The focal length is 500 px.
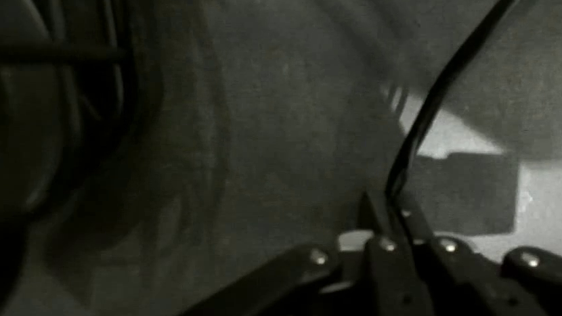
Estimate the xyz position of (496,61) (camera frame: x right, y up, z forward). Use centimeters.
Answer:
(7.4, 3.3, 16.9)

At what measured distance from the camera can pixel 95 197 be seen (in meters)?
0.197

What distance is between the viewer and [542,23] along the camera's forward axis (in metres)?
0.165

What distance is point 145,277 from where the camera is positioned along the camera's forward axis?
20.0 cm

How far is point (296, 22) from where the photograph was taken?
17.5cm

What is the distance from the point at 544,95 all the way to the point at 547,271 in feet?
0.261

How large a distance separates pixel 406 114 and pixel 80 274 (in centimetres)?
14.3

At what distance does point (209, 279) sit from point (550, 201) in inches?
5.15

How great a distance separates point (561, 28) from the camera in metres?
0.165

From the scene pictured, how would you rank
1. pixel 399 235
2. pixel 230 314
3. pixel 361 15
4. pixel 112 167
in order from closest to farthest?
1. pixel 230 314
2. pixel 399 235
3. pixel 361 15
4. pixel 112 167

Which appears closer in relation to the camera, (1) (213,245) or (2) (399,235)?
(2) (399,235)

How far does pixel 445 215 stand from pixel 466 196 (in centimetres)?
1.0

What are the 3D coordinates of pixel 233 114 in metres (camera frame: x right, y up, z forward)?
(-0.017, 0.016, 0.184)

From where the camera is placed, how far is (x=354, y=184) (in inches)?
7.20

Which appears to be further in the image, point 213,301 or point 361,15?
point 361,15

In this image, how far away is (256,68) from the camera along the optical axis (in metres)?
0.180

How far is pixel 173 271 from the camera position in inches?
7.80
